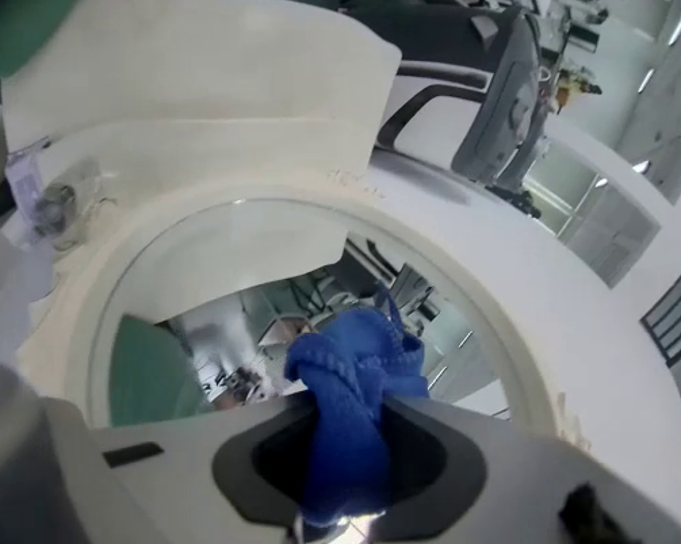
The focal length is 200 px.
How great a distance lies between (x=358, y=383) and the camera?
0.088 meters

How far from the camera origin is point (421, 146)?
733 millimetres

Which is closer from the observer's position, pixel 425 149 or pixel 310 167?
pixel 310 167

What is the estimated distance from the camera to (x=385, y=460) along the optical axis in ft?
0.228

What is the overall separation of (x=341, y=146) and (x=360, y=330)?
57.7 cm

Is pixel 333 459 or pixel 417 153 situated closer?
pixel 333 459

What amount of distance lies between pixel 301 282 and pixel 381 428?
1.806 meters

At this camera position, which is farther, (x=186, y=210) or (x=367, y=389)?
(x=186, y=210)

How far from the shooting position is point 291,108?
0.449m

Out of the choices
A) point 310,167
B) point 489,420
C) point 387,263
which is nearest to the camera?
point 489,420

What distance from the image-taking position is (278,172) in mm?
469

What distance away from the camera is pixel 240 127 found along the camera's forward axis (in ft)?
1.166

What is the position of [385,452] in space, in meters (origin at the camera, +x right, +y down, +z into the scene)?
(0.019, 0.082, 0.071)

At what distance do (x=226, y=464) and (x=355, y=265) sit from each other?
3.779 feet

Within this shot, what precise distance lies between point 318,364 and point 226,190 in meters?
0.361

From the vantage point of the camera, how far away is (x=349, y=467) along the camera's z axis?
0.068 metres

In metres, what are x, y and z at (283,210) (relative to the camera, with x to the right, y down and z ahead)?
(-0.116, -0.126, 0.406)

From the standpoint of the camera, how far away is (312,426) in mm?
77

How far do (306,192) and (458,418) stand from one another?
0.417 metres

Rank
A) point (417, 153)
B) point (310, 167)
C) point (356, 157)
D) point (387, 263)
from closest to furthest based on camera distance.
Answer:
point (310, 167) < point (356, 157) < point (417, 153) < point (387, 263)

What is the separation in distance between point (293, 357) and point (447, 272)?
29.7 centimetres

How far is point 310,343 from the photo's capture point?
0.097 m

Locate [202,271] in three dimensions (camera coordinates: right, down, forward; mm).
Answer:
(-451, -9, 605)
